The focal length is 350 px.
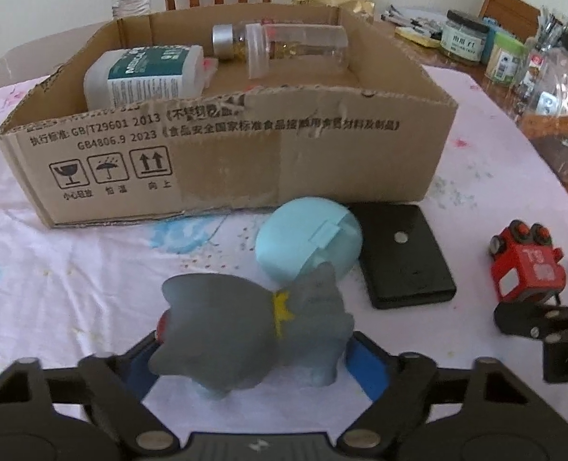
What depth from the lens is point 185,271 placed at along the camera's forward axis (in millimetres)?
178

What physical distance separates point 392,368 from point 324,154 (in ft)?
0.373

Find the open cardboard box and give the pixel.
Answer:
(214, 158)

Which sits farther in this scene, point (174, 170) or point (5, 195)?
point (5, 195)

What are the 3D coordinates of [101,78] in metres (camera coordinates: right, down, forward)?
(-0.125, -0.109, 0.206)

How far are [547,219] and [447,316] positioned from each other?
0.153 m

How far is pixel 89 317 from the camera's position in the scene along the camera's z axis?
155 mm

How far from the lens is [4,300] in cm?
15.3

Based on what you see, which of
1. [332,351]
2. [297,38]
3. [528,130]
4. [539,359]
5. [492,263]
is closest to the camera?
[332,351]

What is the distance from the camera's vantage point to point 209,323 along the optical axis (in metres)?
0.118

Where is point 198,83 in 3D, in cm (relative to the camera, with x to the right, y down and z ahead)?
(-6.1, -11.0, 24.0)

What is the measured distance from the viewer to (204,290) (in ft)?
0.416

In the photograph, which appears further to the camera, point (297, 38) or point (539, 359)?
point (297, 38)

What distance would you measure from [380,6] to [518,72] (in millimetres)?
998

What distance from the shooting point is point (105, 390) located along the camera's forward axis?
7.0cm

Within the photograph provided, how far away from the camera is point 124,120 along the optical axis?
0.145 metres

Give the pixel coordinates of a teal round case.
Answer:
(304, 238)

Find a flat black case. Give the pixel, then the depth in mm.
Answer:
(404, 258), 183 mm

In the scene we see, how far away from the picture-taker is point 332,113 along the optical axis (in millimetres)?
160

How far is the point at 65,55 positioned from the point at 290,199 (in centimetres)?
47.8

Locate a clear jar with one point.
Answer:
[295, 45]

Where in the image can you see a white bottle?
[144,74]
